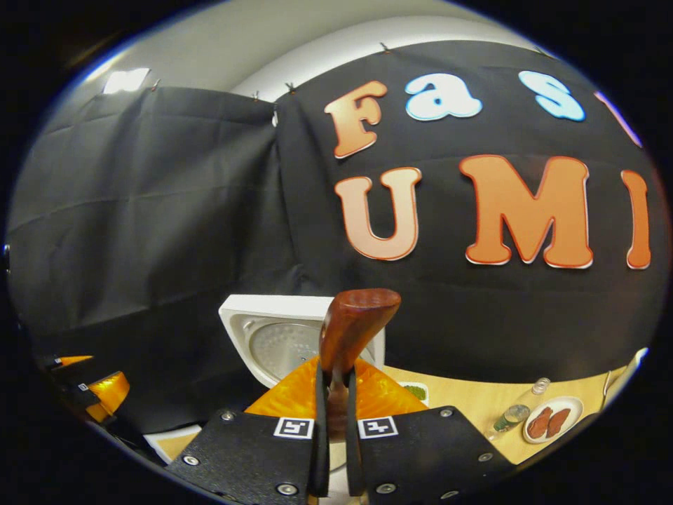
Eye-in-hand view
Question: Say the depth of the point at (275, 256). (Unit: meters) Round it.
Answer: 1.05 m

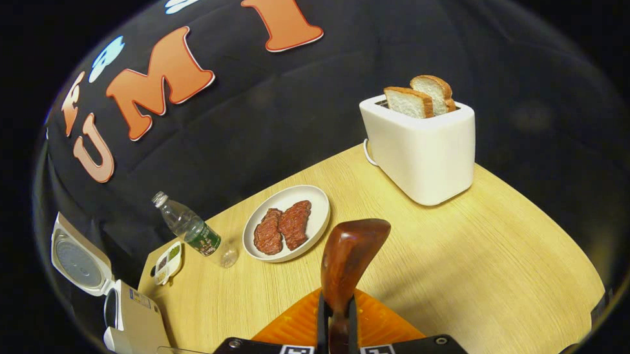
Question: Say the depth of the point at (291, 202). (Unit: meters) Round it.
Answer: 0.47 m

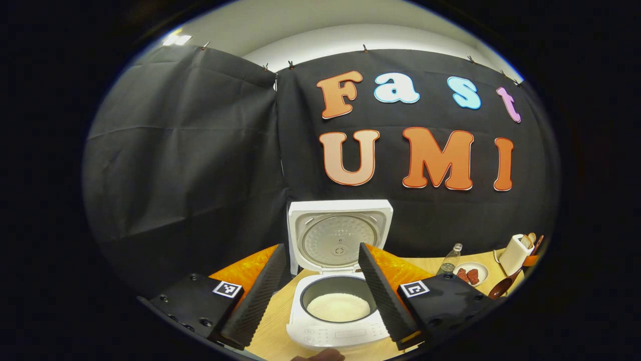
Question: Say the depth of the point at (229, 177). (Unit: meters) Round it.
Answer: 0.65 m

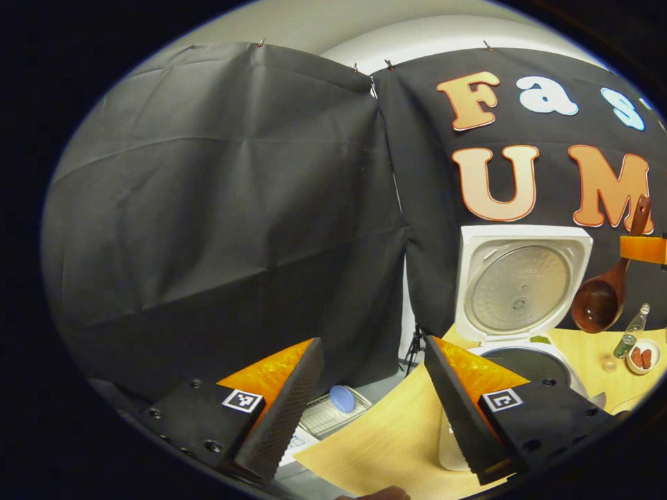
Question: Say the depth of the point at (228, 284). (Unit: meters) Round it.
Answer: 0.49 m

